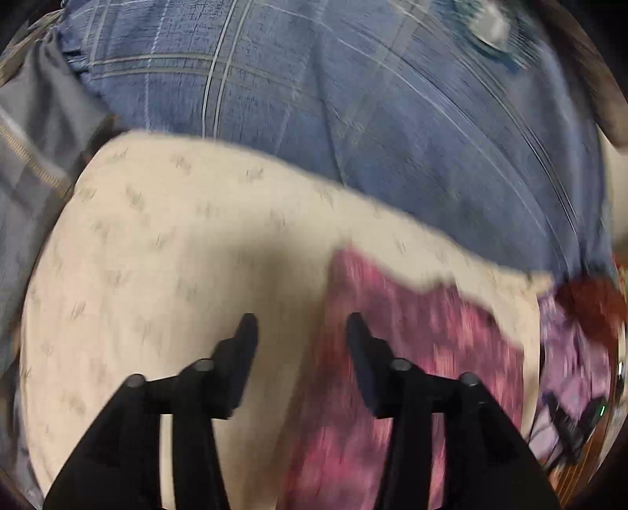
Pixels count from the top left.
So which is further, the spot at (x=118, y=248) or the spot at (x=432, y=349)? Answer: Between the spot at (x=118, y=248) and the spot at (x=432, y=349), the object deeper in the scene is the spot at (x=432, y=349).
Compute the depth difference, the spot at (x=309, y=138) minus the spot at (x=288, y=436). Answer: With the spot at (x=288, y=436) set to zero depth, the spot at (x=309, y=138) sits at 7.1 cm.
How much farther off is the spot at (x=203, y=180) than the spot at (x=228, y=421)? Answer: Compared with the spot at (x=228, y=421), the spot at (x=203, y=180) is farther from the lens by 5.8 cm.
please estimate depth for the magenta floral garment at (x=424, y=354) Answer: In this image, the depth of the magenta floral garment at (x=424, y=354) is roughly 19.4 cm.
If I'm looking through this camera, how far away is the spot at (x=464, y=96)? Answer: The spot at (x=464, y=96) appears at a camera distance of 17.2 cm.
Checking: how far is the magenta floral garment at (x=424, y=354) from the spot at (x=309, y=138)? Answer: A string stretched from the magenta floral garment at (x=424, y=354) to the spot at (x=309, y=138) would measure 23.7 cm.
